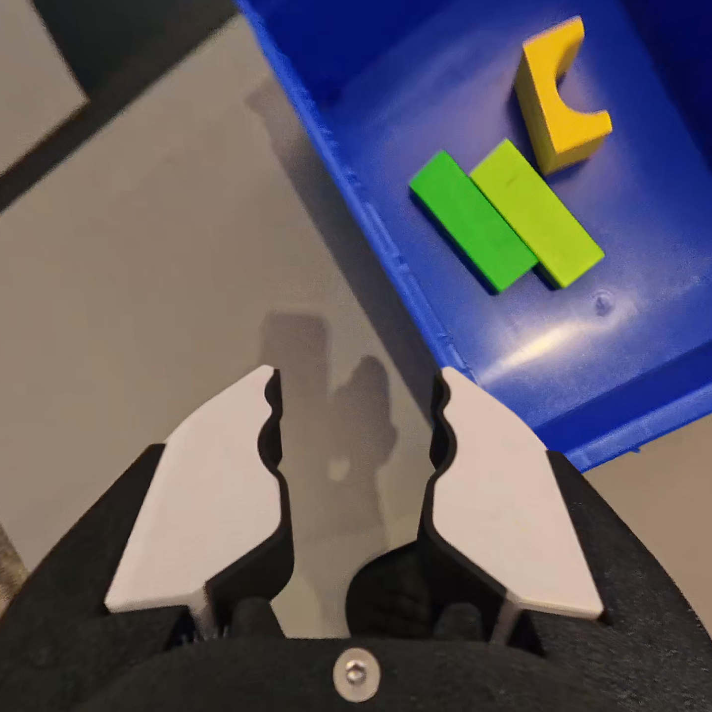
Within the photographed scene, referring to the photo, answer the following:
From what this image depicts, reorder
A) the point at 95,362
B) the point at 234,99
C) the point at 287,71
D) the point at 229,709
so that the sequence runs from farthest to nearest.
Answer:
the point at 95,362, the point at 234,99, the point at 287,71, the point at 229,709

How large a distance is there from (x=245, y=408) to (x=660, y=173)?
288 millimetres

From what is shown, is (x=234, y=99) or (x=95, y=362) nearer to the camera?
(x=234, y=99)

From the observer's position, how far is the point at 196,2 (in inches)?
12.00

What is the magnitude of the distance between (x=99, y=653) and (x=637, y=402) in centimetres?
26.7

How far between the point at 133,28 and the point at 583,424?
1.345 feet

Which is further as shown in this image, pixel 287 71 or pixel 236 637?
pixel 287 71

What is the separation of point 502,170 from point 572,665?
10.19 inches

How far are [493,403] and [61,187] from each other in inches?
14.60

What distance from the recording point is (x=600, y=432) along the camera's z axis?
0.22 meters

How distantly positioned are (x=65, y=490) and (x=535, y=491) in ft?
1.28

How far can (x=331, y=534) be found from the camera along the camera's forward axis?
292 mm

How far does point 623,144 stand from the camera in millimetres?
257

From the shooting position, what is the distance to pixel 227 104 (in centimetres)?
30.2

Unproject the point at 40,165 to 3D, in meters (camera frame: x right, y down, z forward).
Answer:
(-0.244, -0.142, 0.330)

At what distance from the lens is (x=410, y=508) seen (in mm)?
282

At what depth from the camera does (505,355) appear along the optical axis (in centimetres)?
27.0

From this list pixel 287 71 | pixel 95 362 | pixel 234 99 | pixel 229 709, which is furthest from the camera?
pixel 95 362

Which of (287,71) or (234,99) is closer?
(287,71)

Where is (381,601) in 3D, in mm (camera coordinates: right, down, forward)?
(19, 180, 268)

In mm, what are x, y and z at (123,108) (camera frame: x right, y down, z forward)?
(-170, -176, 317)

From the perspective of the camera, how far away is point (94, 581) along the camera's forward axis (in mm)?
60

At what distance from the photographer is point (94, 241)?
323 mm
